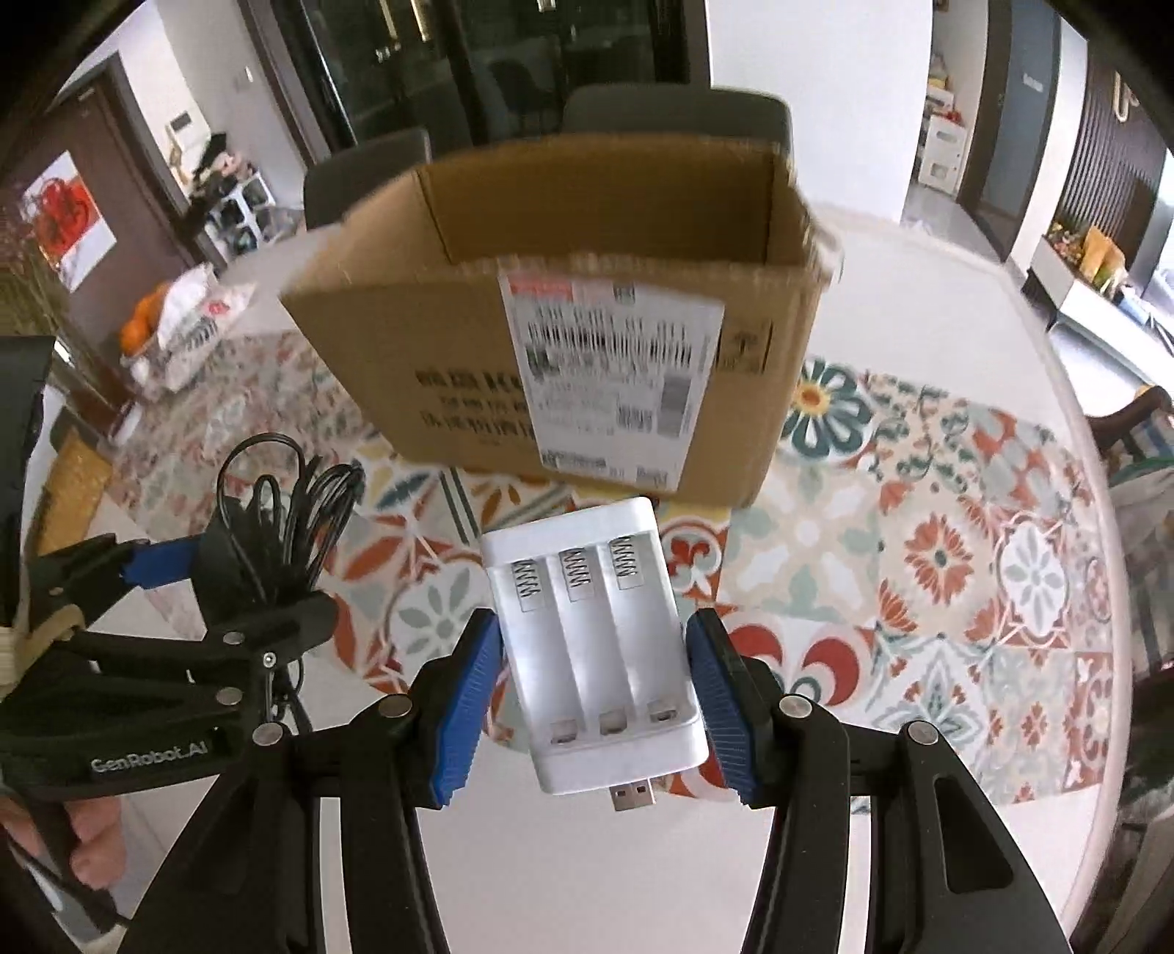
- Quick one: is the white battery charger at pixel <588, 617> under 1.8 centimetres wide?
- No
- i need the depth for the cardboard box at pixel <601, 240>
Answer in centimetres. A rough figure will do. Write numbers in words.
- Twenty-six centimetres
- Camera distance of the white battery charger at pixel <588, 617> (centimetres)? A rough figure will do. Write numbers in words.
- Eleven centimetres
